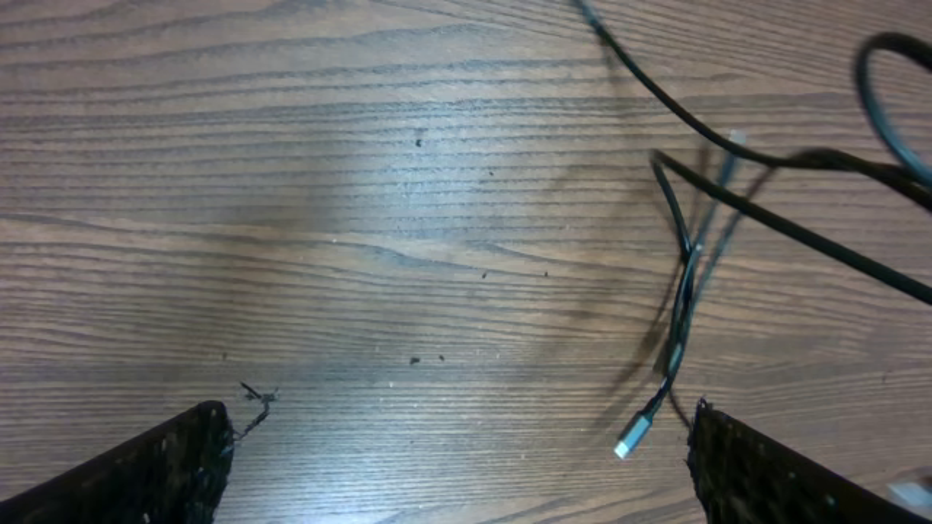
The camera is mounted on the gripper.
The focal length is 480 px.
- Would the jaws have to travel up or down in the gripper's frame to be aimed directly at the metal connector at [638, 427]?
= down
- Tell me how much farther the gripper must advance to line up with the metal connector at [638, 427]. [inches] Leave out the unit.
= 6.5
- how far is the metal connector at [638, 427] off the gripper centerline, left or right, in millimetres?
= 115 to the right
